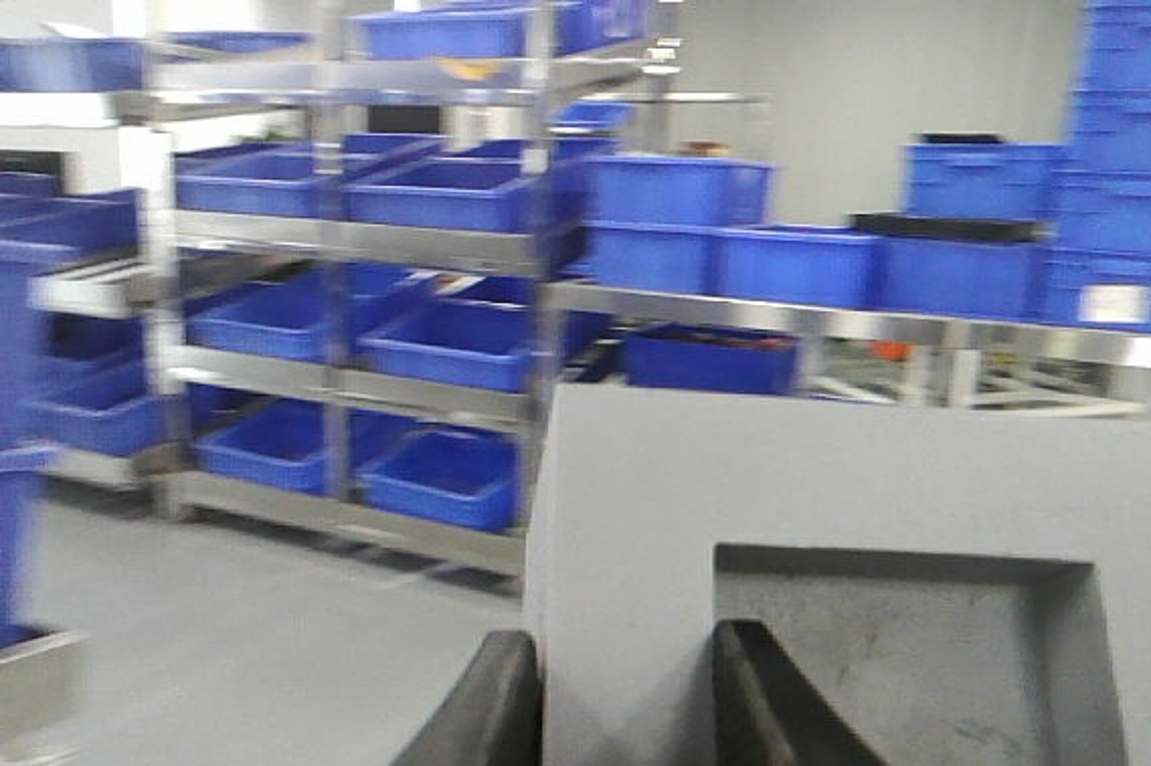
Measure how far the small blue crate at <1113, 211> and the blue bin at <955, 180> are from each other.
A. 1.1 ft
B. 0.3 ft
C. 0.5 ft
A. 1.1 ft
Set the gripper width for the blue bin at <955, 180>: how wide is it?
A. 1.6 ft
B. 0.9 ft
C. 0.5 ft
C. 0.5 ft
